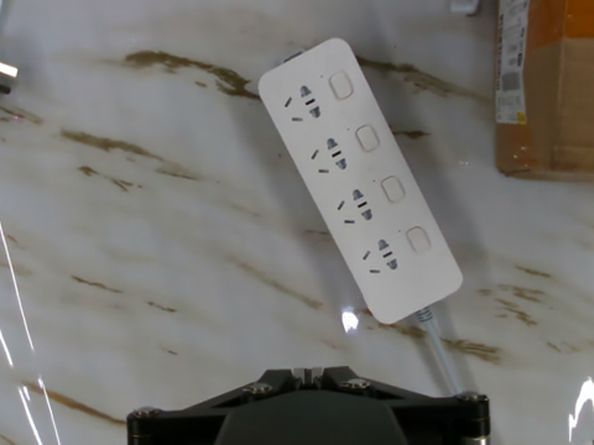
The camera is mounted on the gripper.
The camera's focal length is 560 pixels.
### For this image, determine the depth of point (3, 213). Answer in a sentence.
Point (3, 213) appears at a camera distance of 44.4 cm.

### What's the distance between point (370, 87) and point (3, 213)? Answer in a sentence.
The Euclidean distance from point (370, 87) to point (3, 213) measures 30.2 cm.

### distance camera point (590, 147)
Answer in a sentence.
From the viewpoint of this photo, point (590, 147) is 29.2 cm away.

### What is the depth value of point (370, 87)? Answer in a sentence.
The distance from the camera to point (370, 87) is 43.4 cm.

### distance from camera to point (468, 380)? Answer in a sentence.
The distance from the camera to point (468, 380) is 45.3 cm.

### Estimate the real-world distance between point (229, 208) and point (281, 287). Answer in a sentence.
Measured point to point, point (229, 208) and point (281, 287) are 7.6 cm apart.

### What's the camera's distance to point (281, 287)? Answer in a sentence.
Point (281, 287) sits 44.8 cm from the camera.

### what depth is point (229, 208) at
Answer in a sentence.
Point (229, 208) sits 44.3 cm from the camera.

